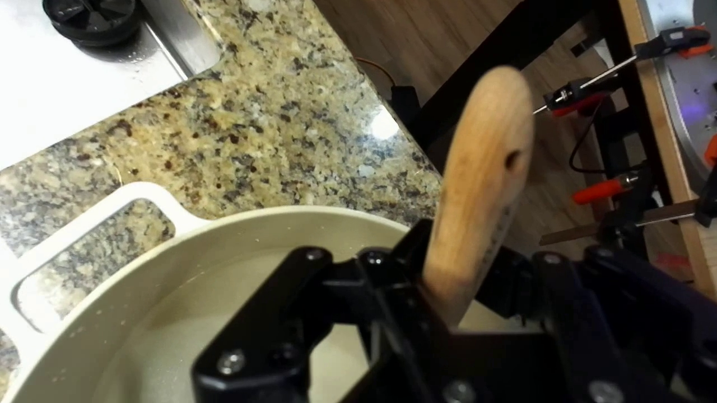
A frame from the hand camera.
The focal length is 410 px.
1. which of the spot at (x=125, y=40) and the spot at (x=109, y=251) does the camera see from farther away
The spot at (x=125, y=40) is the farther one.
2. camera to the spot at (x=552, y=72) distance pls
Its depth is about 155.2 cm.
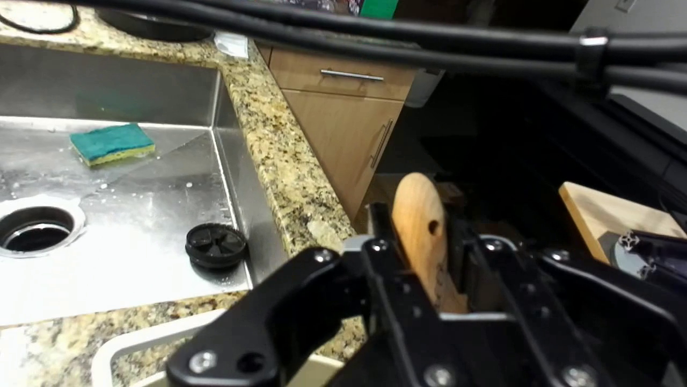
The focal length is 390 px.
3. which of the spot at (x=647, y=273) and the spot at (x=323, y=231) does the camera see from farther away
The spot at (x=647, y=273) is the farther one.
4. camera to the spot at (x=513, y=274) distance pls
Its depth is about 10.5 cm.
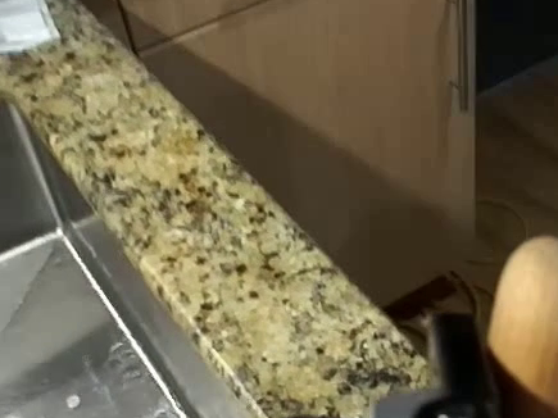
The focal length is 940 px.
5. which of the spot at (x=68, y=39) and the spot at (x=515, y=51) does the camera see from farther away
The spot at (x=515, y=51) is the farther one.
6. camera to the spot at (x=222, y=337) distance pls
Its depth is about 51.2 cm.
